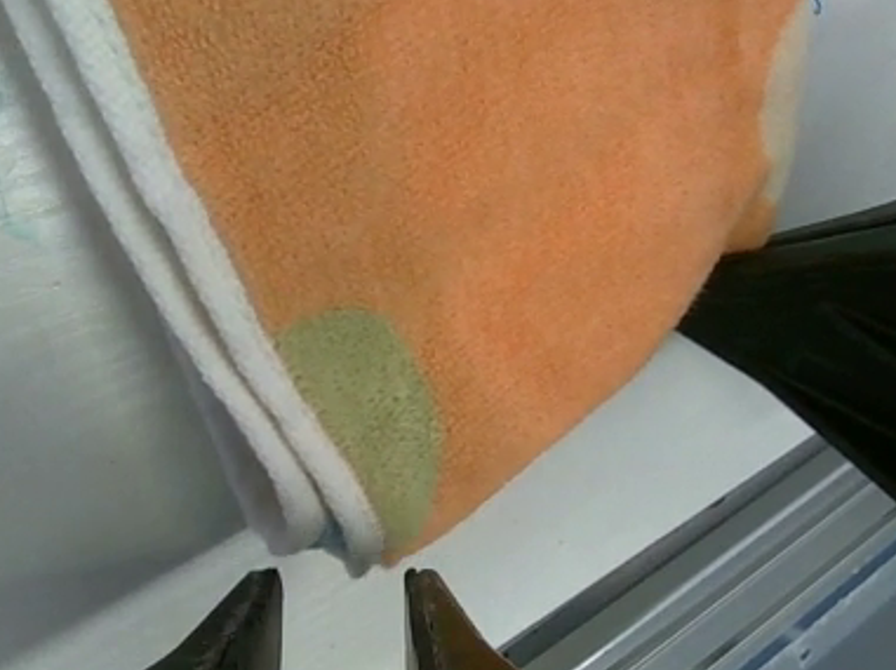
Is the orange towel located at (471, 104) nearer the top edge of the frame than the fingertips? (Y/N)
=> Y
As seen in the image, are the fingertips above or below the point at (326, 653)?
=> above
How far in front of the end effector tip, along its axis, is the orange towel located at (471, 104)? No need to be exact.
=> 2in
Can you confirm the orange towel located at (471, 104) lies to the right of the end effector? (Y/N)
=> Y
